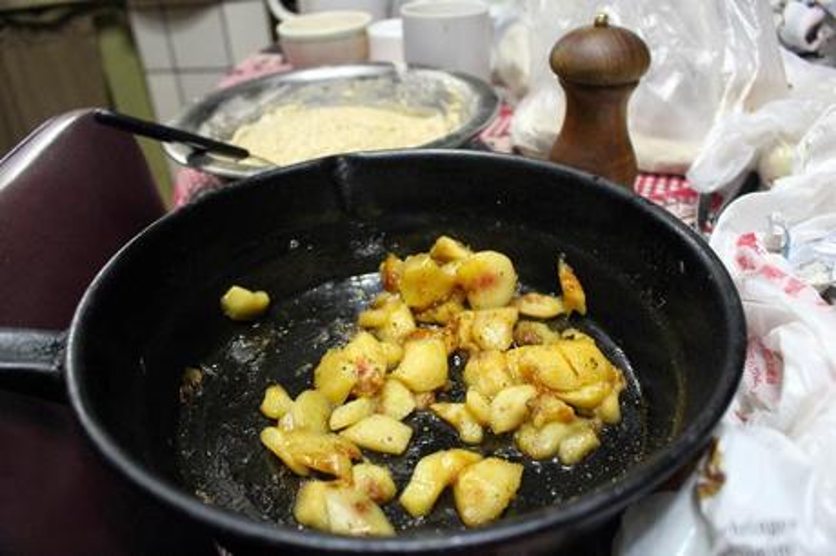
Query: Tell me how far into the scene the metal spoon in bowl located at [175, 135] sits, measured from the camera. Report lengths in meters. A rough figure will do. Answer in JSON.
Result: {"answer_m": 0.80}
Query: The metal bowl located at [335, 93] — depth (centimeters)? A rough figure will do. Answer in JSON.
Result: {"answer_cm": 107}
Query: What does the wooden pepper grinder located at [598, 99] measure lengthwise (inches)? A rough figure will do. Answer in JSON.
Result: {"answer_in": 4}
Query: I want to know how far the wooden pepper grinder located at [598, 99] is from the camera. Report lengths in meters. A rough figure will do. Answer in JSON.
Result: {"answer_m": 0.77}
